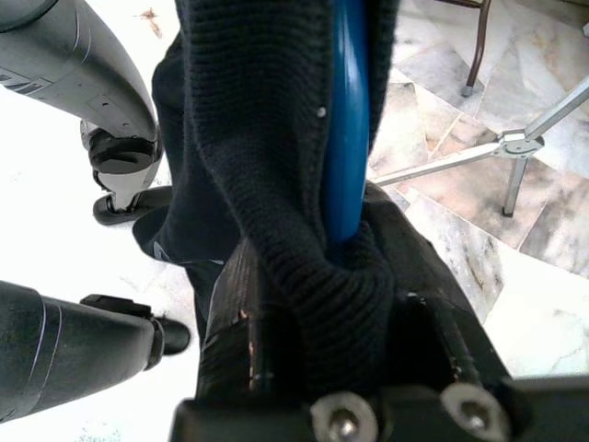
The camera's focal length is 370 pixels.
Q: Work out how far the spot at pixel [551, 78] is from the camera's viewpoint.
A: ~119.6 cm
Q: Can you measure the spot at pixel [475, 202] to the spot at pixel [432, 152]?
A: ~17.8 cm
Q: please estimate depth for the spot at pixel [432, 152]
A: ~102.1 cm
